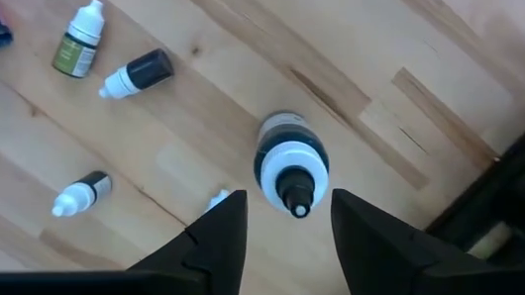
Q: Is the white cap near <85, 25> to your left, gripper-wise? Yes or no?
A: yes
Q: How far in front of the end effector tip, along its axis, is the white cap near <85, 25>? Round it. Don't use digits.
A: four inches
